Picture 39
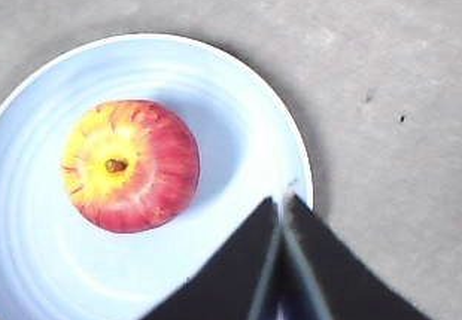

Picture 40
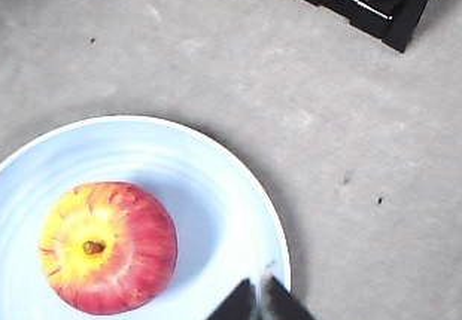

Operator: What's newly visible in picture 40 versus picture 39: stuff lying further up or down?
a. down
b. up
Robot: b.
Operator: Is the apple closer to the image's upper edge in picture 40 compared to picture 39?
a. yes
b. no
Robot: b.
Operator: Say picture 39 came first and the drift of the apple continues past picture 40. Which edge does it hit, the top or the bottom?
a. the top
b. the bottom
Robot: b.
